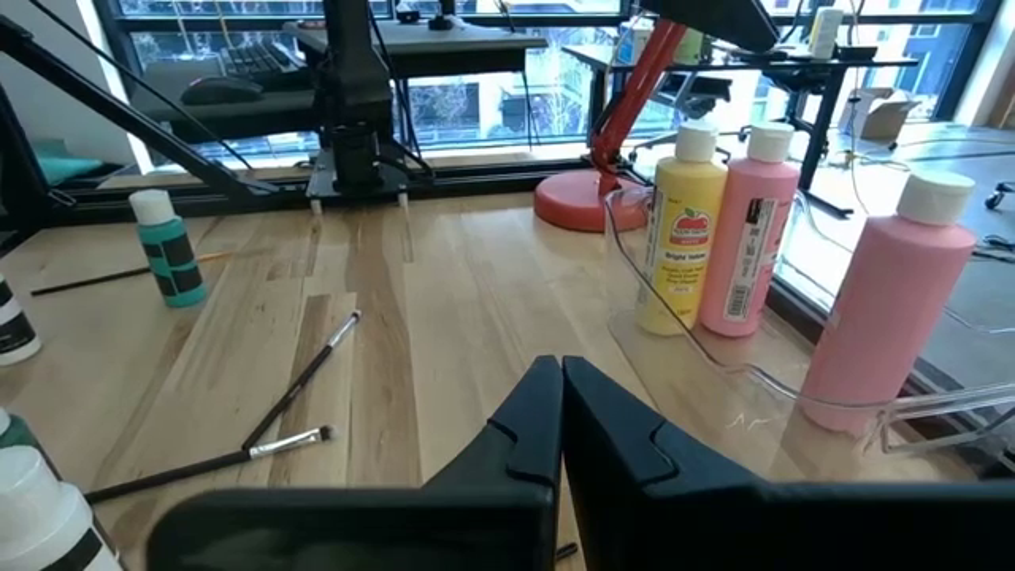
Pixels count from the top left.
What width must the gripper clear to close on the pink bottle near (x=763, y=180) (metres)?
0.043 m.

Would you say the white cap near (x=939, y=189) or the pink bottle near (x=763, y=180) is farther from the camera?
The pink bottle.

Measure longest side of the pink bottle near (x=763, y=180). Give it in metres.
0.163 m.

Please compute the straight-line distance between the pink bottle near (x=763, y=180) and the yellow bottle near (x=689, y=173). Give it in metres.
0.051 m.

